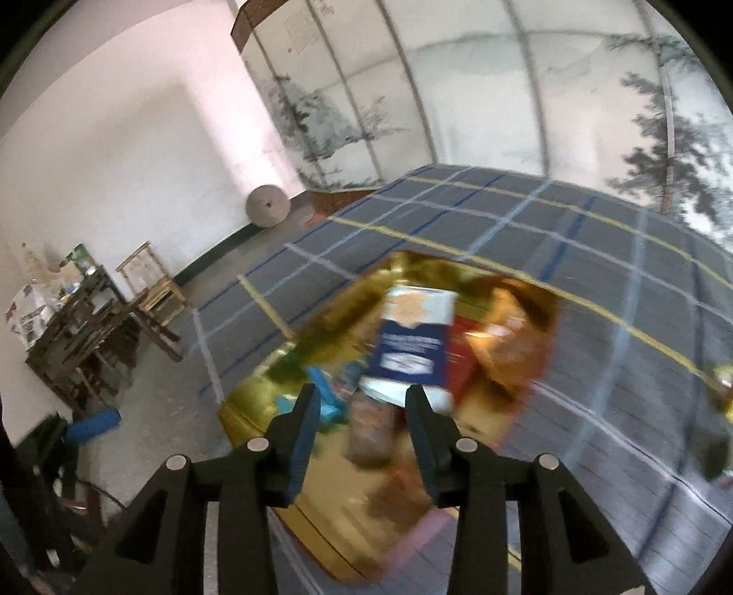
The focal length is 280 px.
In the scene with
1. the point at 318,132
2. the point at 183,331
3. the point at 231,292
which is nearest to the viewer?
the point at 231,292

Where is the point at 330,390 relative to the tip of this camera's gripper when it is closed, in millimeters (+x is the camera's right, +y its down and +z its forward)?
(-25, 21, 82)

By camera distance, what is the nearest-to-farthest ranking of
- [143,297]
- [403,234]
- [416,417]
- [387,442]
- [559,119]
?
[416,417] < [387,442] < [403,234] < [559,119] < [143,297]

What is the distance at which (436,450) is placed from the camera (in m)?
0.07

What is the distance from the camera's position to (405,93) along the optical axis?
3.020 ft

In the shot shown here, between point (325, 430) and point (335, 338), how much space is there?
87 mm

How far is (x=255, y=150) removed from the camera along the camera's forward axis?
2.44 metres

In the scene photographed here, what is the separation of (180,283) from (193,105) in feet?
6.24

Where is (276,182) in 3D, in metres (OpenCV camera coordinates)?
(-0.925, -1.469, 2.730)

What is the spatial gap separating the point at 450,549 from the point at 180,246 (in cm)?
311.7

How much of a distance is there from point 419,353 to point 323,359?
0.10 meters

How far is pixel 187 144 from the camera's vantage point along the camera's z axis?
6.544 ft

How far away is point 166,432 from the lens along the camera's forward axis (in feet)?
3.75

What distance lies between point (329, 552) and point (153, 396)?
1.85 meters

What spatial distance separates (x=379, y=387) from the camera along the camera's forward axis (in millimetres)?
178

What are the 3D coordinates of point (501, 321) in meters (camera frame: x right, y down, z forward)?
(0.101, 0.004, 0.186)

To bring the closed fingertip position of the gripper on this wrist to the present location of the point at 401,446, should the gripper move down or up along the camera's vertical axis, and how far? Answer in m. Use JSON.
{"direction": "down", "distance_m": 0.047}

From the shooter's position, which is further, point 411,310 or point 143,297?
point 143,297

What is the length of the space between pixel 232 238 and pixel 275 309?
2.79m

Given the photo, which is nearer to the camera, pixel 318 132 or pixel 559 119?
pixel 559 119

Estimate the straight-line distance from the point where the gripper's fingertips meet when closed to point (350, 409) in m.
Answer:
0.07

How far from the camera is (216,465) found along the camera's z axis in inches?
2.56

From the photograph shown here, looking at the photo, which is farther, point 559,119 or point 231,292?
point 559,119

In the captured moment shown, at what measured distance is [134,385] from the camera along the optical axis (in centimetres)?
154.0

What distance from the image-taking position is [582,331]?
0.19 metres

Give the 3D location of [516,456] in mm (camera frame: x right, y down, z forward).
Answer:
(103, 93, 149)

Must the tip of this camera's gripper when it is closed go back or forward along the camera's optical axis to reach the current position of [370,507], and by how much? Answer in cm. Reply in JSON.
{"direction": "forward", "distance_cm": 2.8}
